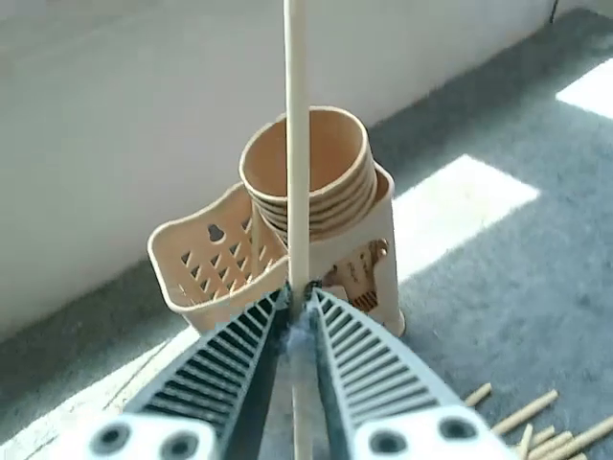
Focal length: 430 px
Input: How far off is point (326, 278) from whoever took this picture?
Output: 0.276 meters from the camera.
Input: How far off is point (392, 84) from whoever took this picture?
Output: 0.538 meters from the camera.
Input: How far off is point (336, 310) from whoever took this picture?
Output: 0.118 meters from the camera.
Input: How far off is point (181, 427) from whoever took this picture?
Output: 0.075 meters from the camera.
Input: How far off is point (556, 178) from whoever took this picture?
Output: 0.449 meters from the camera.
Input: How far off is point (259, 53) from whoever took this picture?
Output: 0.415 meters from the camera.
